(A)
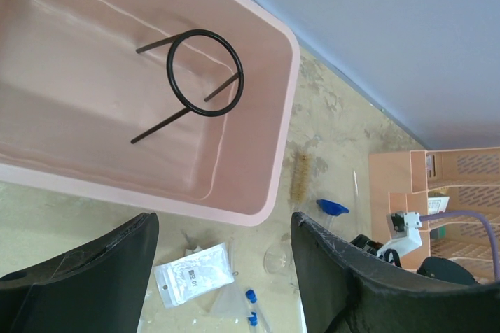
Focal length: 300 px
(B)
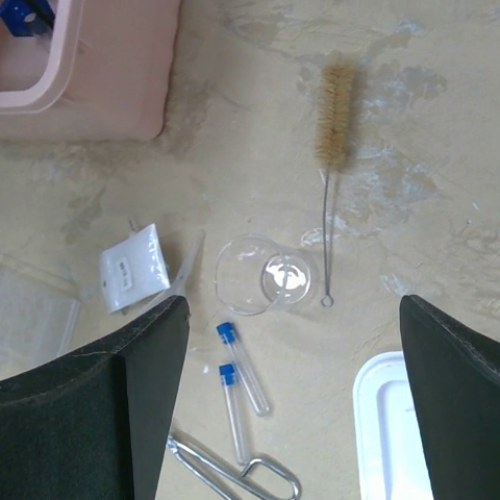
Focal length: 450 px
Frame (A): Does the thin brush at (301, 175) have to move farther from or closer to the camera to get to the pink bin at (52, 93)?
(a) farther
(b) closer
(b) closer

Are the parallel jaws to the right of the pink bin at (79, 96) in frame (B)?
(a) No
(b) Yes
(b) Yes

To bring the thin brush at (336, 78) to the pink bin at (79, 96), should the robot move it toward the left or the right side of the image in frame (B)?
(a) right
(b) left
(b) left

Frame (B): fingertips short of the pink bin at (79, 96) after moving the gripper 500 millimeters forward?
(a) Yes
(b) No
(b) No

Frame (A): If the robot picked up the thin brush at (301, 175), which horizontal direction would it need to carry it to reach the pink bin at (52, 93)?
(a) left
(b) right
(a) left

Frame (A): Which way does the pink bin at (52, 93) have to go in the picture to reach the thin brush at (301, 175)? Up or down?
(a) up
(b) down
(b) down

